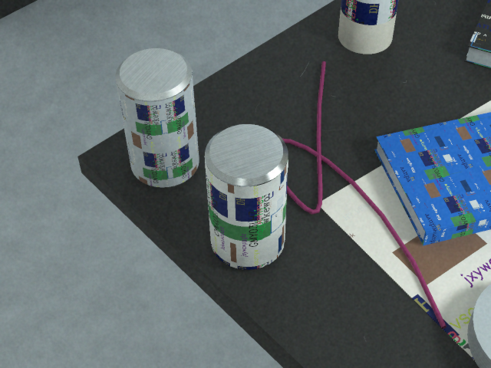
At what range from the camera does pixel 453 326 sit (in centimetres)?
69.4

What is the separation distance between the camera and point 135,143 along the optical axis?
753 mm

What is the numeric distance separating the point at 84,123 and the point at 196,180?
1.318 m

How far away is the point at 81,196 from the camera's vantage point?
191.5 centimetres

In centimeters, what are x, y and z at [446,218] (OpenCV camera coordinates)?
(17.8, 3.0, 74.3)

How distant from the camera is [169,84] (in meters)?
0.709

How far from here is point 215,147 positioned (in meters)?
0.662

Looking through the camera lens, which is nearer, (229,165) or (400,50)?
(229,165)

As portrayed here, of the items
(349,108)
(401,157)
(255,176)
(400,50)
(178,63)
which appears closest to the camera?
(255,176)

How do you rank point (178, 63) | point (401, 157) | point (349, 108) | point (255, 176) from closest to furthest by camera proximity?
point (255, 176)
point (178, 63)
point (401, 157)
point (349, 108)

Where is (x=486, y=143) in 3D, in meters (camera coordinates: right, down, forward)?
(0.229, -0.038, 0.800)

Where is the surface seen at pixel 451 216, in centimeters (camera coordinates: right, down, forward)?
(18.2, 2.9, 74.4)

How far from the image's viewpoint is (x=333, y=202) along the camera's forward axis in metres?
0.780

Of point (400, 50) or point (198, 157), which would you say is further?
point (400, 50)

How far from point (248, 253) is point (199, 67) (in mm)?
1529

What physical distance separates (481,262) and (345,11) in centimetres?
31.2

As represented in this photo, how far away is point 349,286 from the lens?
0.722 m

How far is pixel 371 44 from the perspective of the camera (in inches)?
35.59

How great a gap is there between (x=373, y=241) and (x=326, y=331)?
0.338 feet

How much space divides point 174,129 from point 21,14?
1754 millimetres

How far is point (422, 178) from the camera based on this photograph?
2.536 feet

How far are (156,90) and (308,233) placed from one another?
0.188m
